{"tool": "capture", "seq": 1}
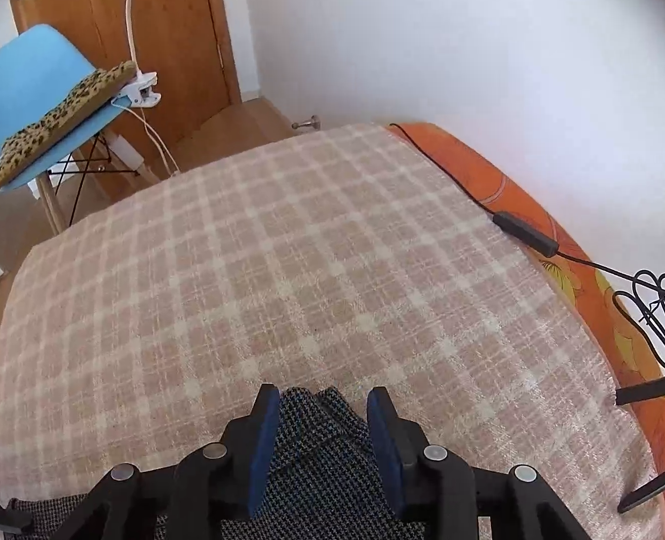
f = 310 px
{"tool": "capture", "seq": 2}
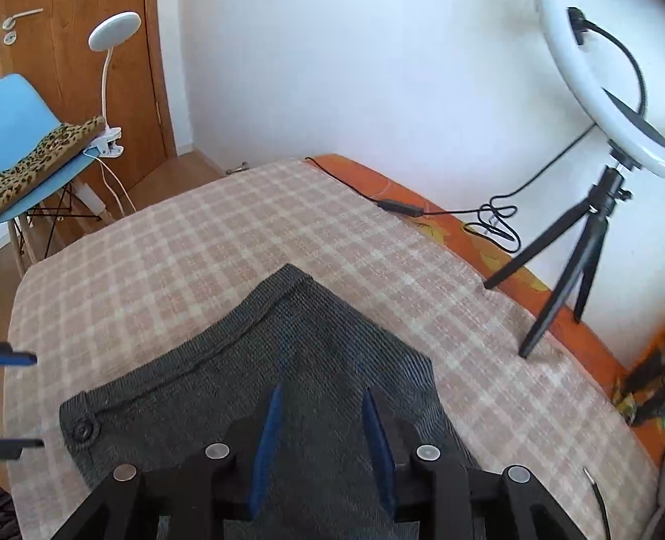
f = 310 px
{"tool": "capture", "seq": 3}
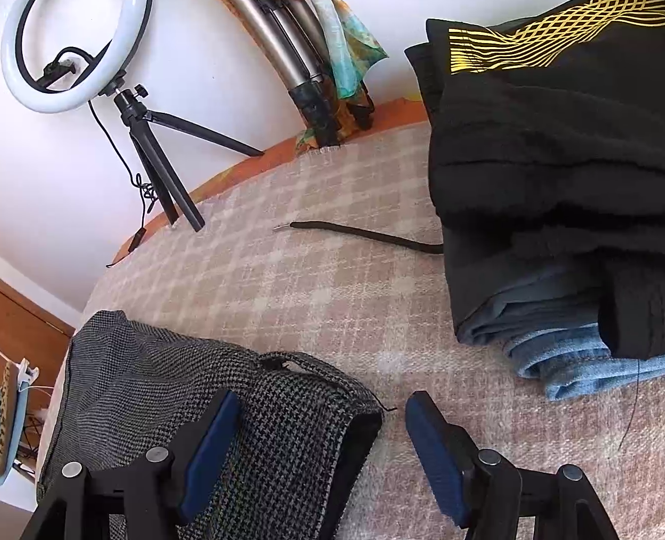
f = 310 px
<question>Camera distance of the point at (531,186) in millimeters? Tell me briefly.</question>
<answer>Approximately 67 mm.</answer>
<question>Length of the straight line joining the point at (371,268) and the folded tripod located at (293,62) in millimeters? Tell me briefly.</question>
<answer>That's roughly 194 mm.</answer>
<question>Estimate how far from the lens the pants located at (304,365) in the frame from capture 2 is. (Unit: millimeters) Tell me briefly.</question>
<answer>About 218 mm.</answer>
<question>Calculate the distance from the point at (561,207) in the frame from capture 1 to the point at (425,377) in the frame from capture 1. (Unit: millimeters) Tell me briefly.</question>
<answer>Somewhere around 258 mm.</answer>
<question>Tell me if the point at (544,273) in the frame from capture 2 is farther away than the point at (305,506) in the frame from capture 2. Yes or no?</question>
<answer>Yes.</answer>
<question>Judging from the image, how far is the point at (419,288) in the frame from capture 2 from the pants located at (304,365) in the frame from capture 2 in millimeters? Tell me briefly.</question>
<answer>approx 161 mm</answer>
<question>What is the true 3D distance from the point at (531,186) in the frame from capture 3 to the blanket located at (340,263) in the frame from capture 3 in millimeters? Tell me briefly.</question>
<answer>Roughly 130 mm.</answer>
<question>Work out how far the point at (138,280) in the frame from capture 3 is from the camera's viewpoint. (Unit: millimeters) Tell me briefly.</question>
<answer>I'd estimate 366 mm.</answer>
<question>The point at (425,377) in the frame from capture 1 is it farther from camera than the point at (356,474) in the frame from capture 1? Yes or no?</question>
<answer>Yes.</answer>
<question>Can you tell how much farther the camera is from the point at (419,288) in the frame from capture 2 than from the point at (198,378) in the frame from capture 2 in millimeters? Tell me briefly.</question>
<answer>by 110 mm</answer>
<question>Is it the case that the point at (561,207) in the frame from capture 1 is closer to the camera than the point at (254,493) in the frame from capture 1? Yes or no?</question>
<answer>No.</answer>
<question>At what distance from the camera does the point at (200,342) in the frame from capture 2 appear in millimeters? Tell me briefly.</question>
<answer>That's 234 mm.</answer>
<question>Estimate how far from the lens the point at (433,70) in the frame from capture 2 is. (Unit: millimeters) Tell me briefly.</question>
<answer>Roughly 363 mm from the viewpoint.</answer>
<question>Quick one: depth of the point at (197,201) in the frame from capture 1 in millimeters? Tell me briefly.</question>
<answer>296 mm from the camera.</answer>
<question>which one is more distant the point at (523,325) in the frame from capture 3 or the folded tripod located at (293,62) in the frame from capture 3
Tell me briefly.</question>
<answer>The folded tripod located at (293,62) in the frame from capture 3 is further.</answer>
